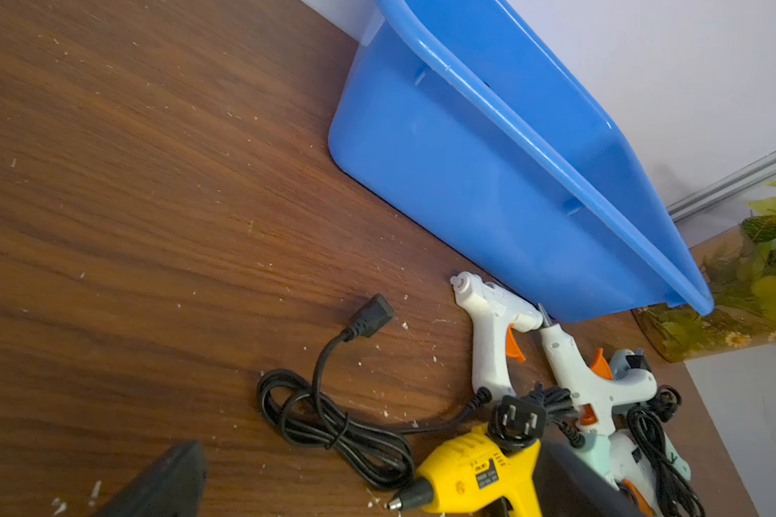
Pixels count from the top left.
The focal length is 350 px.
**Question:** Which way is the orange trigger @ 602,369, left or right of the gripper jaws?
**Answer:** right

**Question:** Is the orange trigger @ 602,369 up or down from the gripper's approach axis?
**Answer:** down

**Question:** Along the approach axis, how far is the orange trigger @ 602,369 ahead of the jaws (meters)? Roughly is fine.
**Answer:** around 0.20 metres

